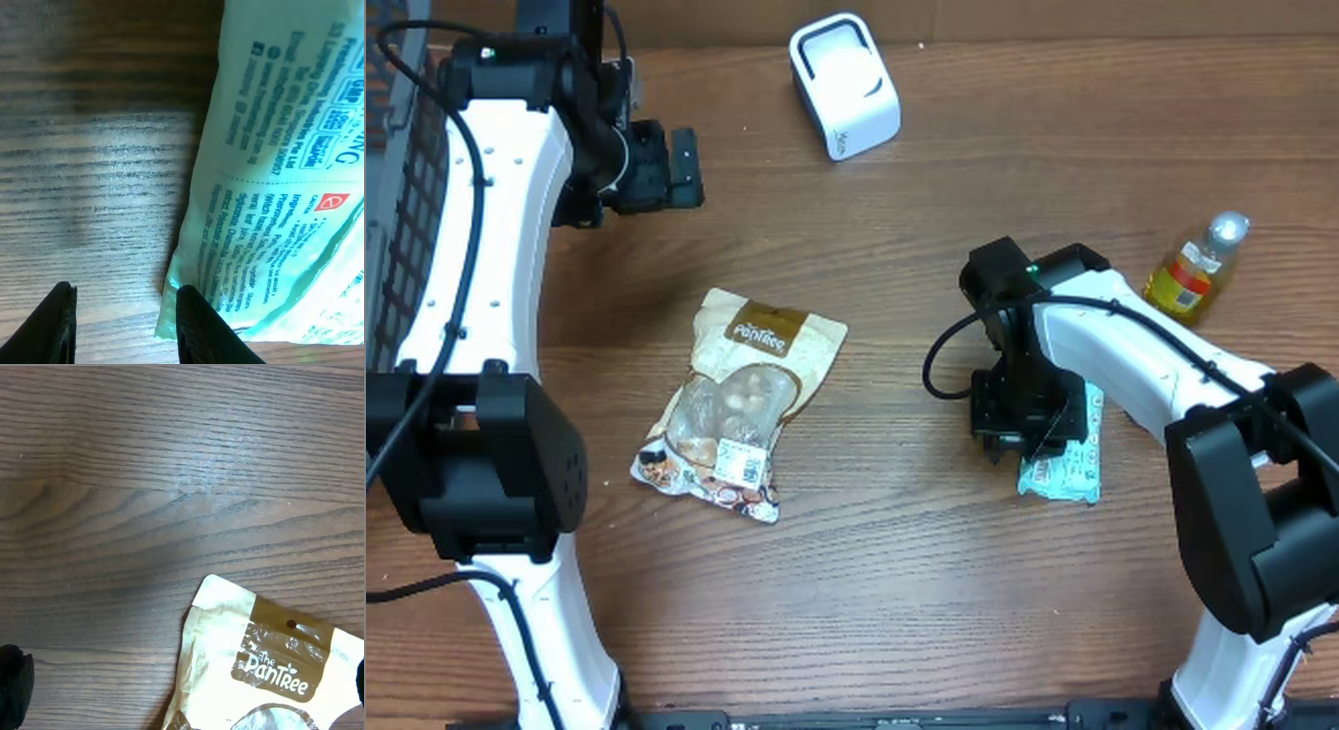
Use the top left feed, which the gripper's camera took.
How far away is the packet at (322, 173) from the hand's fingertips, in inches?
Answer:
2.4 inches
